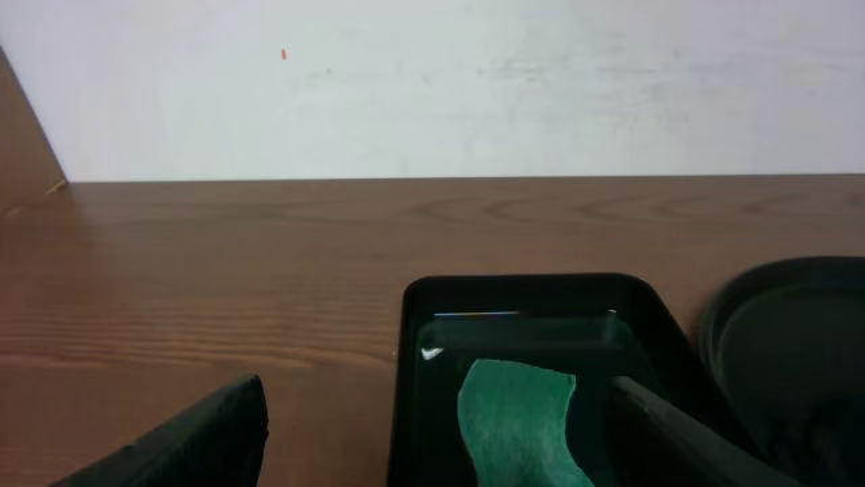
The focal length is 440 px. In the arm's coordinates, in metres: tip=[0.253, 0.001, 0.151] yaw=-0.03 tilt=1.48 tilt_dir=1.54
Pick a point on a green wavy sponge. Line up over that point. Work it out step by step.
Green wavy sponge: at (521, 414)
Going straight down, the gripper lands: below the image
Offset right in the image: about 0.046 m
Offset up in the image: about 0.097 m
Image right, in the arm's axes = (cos(yaw), sin(yaw)) = (cos(-0.03), sin(-0.03)) = (1.000, -0.030)
Image up, in the arm's axes = (-sin(yaw), cos(yaw)) = (0.030, 1.000)
Move = offset right * image right + offset up * image up = 0.046 * (1.000, -0.030) + 0.097 * (0.030, 1.000) = (0.049, 0.096) m
Goal = tip + move = (0.253, 0.001) + (0.049, 0.096) = (0.302, 0.097) m
Distance to move = sqrt(0.049^2 + 0.096^2) = 0.108 m
Lined up to begin with (within 0.02 m)? 0.108 >= 0.02, so no
